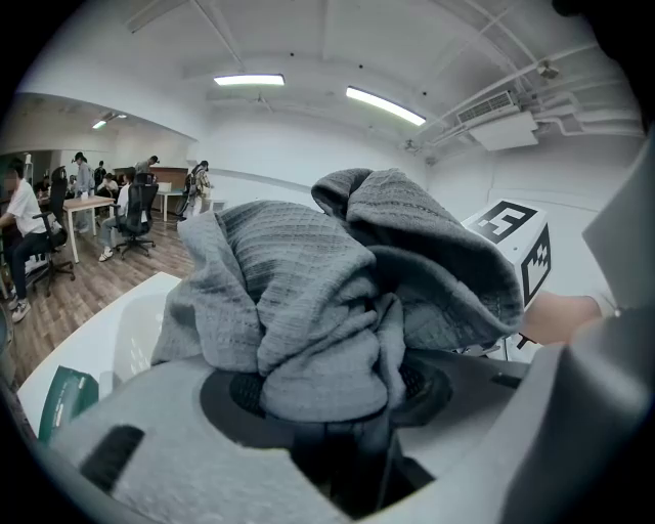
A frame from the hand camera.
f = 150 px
[request] What's the camera's distance to pixel [445, 168], in centimeters?
[reply] about 269 cm
[request] Does pixel [297, 143] fall at a range of less than 150 cm from the camera?
[reply] no
[request] I want to know how far pixel [270, 166] is from the camera. In centimeters, please.
[reply] about 317 cm
[request] Could you work out the distance between pixel [297, 143] and pixel [445, 168], in centimeters?
[reply] about 345 cm
[request] Depth of pixel [219, 189] minus depth of pixel [369, 122], in centimeters?
[reply] about 79 cm
[request] Estimate depth: pixel [344, 164]. In centimeters, please.
[reply] about 322 cm
[request] For this image, determine the depth of pixel [299, 120]. In centimeters, please.
[reply] about 280 cm
